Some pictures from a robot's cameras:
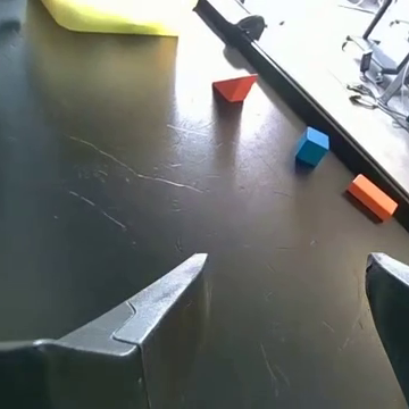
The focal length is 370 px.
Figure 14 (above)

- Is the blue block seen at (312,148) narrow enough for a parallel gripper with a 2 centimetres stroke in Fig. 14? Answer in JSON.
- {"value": false}
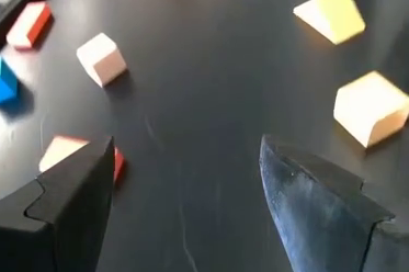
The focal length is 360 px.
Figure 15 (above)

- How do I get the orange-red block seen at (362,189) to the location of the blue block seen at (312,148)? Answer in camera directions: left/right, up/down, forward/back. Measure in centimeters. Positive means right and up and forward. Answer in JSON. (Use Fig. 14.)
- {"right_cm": -6.0, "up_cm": 4.9, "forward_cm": -0.2}
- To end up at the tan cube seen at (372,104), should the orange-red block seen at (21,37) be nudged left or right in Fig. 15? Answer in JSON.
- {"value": "right"}
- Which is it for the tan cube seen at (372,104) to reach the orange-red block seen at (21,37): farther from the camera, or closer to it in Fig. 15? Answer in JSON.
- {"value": "farther"}
